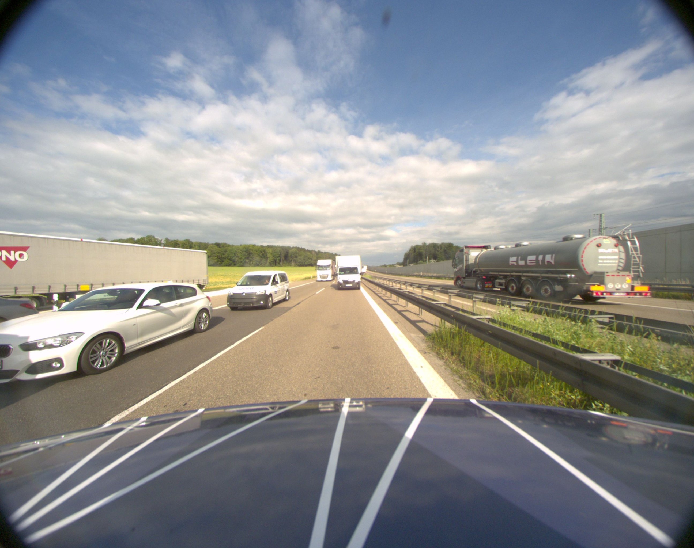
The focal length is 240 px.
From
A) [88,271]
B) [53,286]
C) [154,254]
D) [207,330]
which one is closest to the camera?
[207,330]

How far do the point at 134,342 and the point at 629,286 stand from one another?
51.0 feet

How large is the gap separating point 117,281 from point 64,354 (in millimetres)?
17085

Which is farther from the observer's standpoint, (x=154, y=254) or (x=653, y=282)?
(x=154, y=254)

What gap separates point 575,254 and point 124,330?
16323 mm

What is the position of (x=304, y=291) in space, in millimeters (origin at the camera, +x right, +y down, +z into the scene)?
(-3985, 1345, 21949)

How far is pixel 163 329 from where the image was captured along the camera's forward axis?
5.31 metres

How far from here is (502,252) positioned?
17.1 meters

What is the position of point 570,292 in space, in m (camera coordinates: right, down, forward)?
(10.28, 0.72, 11.29)

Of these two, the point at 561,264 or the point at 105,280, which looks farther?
the point at 105,280

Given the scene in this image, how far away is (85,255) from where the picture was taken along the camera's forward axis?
48.6ft

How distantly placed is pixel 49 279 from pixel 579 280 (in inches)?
1058

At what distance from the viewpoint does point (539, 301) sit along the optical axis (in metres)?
13.2

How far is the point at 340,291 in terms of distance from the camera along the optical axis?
20651mm

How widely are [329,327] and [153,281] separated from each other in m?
18.1

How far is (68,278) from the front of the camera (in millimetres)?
14044

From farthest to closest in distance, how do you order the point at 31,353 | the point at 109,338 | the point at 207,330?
the point at 207,330, the point at 109,338, the point at 31,353

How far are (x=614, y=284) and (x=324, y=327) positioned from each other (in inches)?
461

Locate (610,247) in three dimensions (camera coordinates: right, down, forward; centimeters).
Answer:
(1062, -117, 986)

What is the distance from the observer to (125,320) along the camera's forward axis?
450 centimetres

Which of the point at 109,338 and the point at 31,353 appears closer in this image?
the point at 31,353

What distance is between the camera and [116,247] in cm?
1635

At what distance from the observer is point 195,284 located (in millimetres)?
22250
